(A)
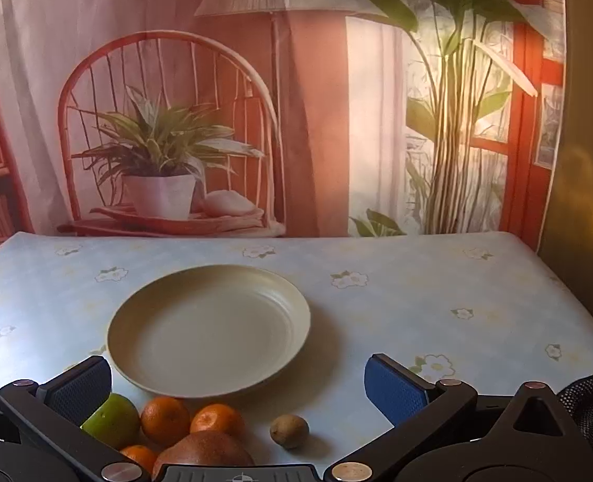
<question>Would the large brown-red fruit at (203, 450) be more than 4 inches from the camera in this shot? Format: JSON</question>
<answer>{"estimate": true}</answer>
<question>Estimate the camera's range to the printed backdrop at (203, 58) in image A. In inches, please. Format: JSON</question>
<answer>{"estimate_in": 21.3}</answer>
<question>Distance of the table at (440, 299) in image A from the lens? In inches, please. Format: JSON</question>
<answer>{"estimate_in": 16.5}</answer>
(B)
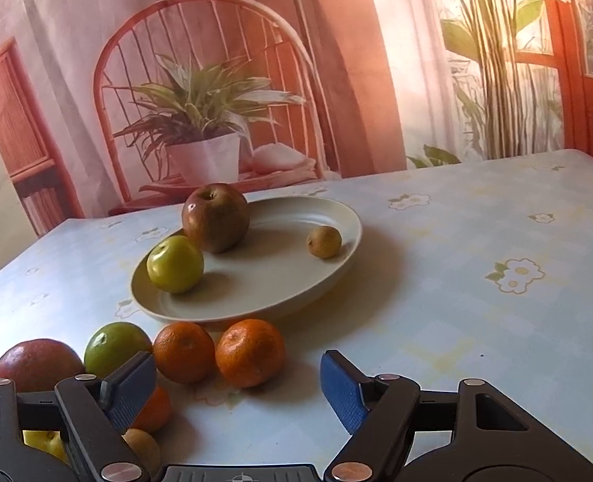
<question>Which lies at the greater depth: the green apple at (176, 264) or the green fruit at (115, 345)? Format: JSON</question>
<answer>{"estimate": "green apple"}</answer>
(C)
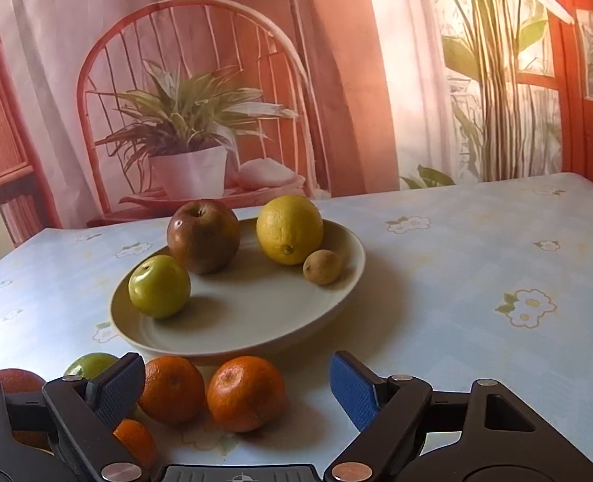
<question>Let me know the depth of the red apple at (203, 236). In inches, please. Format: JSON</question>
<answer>{"estimate_in": 12.2}</answer>
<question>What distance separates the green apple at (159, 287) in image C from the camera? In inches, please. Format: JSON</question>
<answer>{"estimate_in": 10.5}</answer>
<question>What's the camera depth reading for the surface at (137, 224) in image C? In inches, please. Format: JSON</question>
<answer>{"estimate_in": 20.3}</answer>
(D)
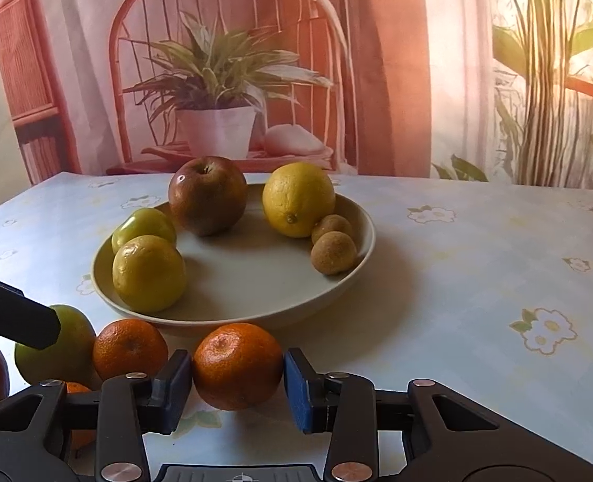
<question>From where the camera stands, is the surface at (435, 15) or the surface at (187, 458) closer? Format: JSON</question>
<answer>{"estimate": "surface at (187, 458)"}</answer>
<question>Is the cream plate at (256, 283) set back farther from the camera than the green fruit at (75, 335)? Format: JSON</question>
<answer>{"estimate": true}</answer>
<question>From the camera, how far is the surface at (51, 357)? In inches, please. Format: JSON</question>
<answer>{"estimate_in": 6.0}</answer>
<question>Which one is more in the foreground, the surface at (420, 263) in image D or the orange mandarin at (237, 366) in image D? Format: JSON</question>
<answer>{"estimate": "orange mandarin at (237, 366) in image D"}</answer>
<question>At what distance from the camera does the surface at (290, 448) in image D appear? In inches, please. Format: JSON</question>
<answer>{"estimate_in": 5.8}</answer>
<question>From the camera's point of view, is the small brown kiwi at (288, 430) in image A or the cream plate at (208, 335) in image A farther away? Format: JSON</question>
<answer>{"estimate": "cream plate"}</answer>
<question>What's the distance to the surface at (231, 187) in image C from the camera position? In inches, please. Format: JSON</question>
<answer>{"estimate_in": 24.0}</answer>
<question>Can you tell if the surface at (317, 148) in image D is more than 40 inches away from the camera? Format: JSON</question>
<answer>{"estimate": false}</answer>
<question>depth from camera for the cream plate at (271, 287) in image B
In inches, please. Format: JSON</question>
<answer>{"estimate_in": 11.6}</answer>
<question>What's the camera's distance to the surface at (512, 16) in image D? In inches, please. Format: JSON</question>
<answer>{"estimate_in": 15.8}</answer>
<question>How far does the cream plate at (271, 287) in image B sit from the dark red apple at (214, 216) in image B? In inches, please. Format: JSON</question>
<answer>{"estimate_in": 3.5}</answer>
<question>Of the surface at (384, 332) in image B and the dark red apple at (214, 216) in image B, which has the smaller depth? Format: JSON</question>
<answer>{"estimate": "surface at (384, 332) in image B"}</answer>
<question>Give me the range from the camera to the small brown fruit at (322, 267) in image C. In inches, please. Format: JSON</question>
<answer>{"estimate_in": 11.0}</answer>
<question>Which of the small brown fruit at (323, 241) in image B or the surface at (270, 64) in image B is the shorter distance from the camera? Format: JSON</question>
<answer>{"estimate": "small brown fruit at (323, 241) in image B"}</answer>
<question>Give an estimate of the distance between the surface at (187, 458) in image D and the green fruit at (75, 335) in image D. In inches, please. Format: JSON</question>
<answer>{"estimate_in": 3.2}</answer>
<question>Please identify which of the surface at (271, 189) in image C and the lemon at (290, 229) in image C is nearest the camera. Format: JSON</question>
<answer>{"estimate": "lemon at (290, 229) in image C"}</answer>
